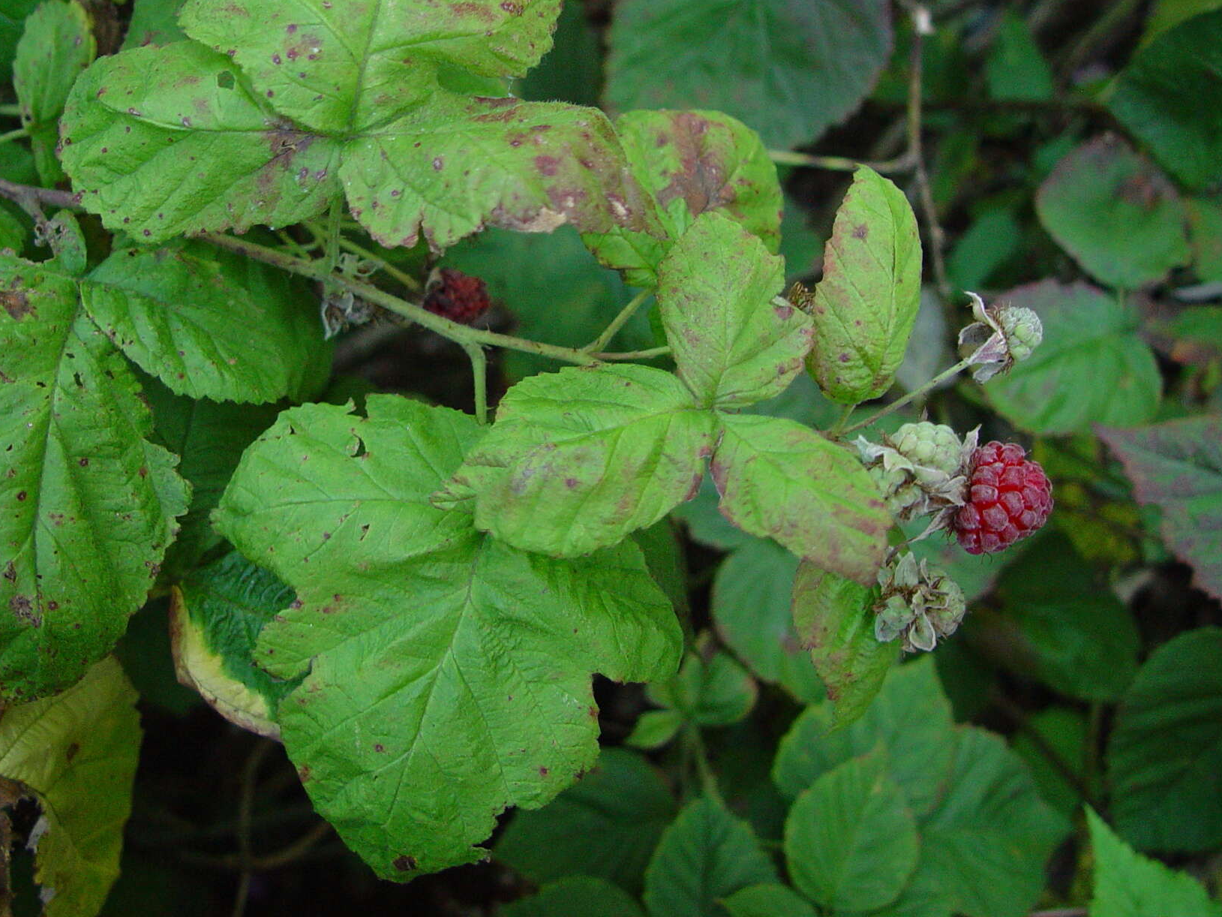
What distance is there between the green leaf seen at column 425, row 632 and the point at column 742, row 365? Reply in plain English.

6.0 cm or so.

Find the depth of the green leaf seen at column 425, row 632. Reply in plain English.

It's 18.5 cm away.

From the camera's point of view, which is nearer: the green stem seen at column 416, row 312 or the point at column 808, row 470? Reply in plain English.

It looks like the point at column 808, row 470 is nearer.

Pick the farther one: the point at column 571, row 123 or the point at column 158, row 12. Reply in plain English.

It's the point at column 158, row 12.

